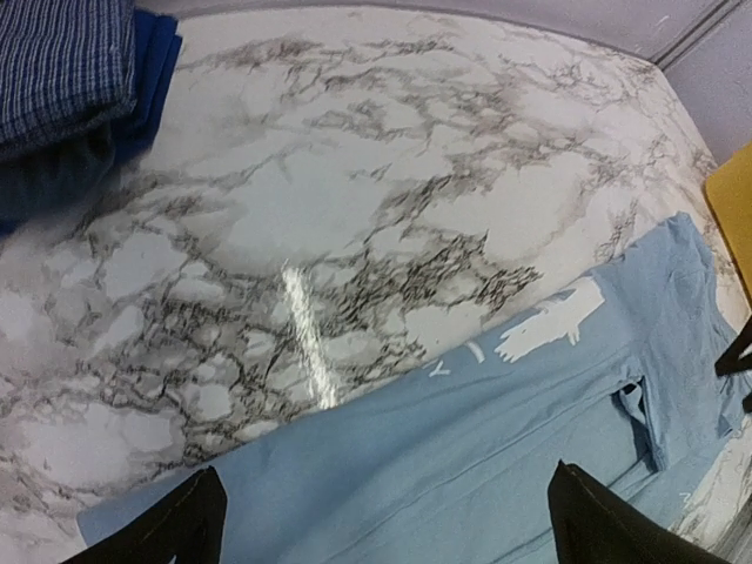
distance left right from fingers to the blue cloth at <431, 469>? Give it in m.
right: 0.029 m

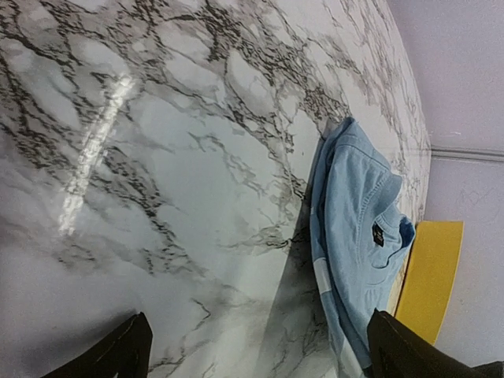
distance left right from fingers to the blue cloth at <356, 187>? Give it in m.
right: 0.071 m

